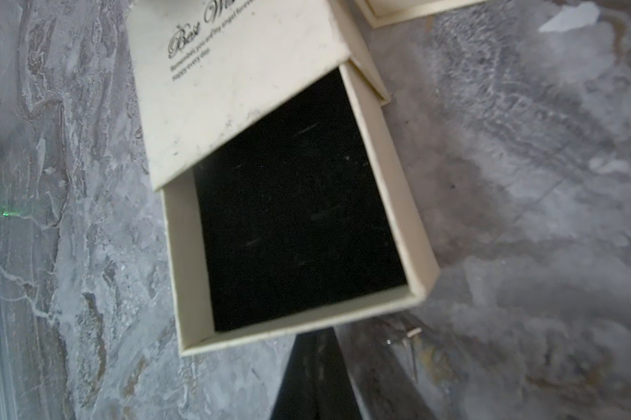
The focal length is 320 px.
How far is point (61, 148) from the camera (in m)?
0.218
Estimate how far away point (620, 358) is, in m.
0.072
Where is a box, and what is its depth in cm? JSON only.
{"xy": [299, 247], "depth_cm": 10.3}
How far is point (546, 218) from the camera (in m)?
0.082
